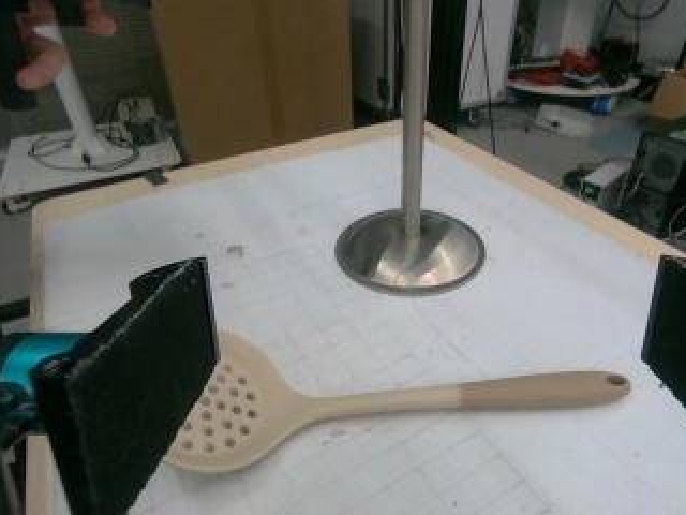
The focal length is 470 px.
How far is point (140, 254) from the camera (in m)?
0.466
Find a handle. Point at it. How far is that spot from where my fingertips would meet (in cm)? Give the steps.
Where the fingertips would meet: at (416, 284), depth ≈ 11.2 cm
Handle: at (560, 389), depth ≈ 30.7 cm
Forward = object depth − fingertip depth = 30.7 − 11.2 = 19.5 cm
Right of the fingertips ≈ 11.1 cm
Down from the fingertips ≈ 8.1 cm
Straight-line distance = √(forward² + right² + down²) = √(19.5² + 11.1² + 8.1²) = 23.9 cm
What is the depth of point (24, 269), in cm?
151.8
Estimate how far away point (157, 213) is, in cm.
53.2
